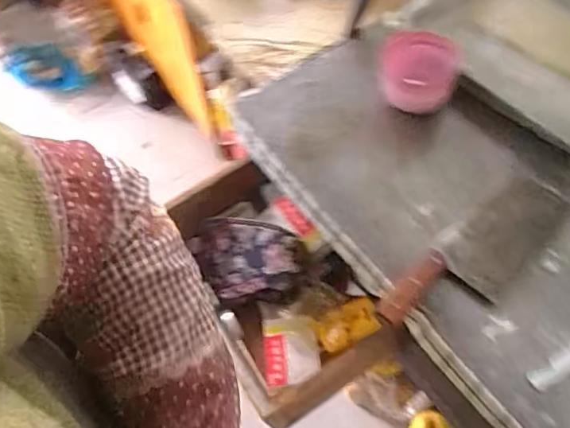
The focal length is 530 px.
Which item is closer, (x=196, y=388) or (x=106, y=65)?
(x=196, y=388)

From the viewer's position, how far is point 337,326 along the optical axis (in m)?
0.792

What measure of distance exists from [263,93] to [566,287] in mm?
504

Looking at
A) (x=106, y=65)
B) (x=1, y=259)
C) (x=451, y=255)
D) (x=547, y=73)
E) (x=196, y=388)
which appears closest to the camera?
(x=1, y=259)

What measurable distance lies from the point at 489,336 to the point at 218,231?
443mm

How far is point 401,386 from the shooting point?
1294mm

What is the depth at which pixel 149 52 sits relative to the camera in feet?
6.192

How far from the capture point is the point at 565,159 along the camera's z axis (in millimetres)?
711

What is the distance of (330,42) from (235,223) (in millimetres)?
345

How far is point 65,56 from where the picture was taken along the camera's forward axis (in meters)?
2.065

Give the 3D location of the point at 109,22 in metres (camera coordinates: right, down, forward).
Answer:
(-0.625, -0.681, 1.913)

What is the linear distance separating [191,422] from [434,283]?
1.224 feet

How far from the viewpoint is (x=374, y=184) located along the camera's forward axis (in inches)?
28.31

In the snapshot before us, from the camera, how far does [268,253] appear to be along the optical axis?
798mm

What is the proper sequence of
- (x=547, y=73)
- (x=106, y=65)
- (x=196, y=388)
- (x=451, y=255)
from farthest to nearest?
(x=106, y=65) > (x=547, y=73) > (x=451, y=255) > (x=196, y=388)

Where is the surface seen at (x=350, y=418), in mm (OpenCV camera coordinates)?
(165, 510, 1319)

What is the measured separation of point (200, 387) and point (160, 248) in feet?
0.312

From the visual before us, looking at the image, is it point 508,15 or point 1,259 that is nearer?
point 1,259

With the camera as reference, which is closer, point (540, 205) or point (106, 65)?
point (540, 205)

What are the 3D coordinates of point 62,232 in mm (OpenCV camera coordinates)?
(-121, 10, 294)

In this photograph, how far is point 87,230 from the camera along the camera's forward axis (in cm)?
31.1

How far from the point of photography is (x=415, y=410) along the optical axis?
4.183 ft

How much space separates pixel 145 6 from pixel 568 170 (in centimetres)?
144.9
